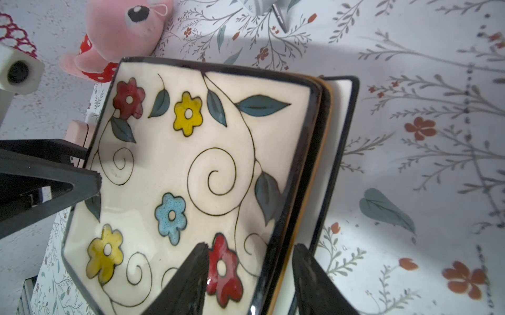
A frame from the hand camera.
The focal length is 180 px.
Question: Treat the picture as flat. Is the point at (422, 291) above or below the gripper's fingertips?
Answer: below

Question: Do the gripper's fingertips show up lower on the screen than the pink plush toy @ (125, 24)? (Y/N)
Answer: Y

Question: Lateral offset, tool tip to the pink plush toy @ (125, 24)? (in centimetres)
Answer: left 16.1cm

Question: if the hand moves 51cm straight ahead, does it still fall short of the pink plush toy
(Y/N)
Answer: N

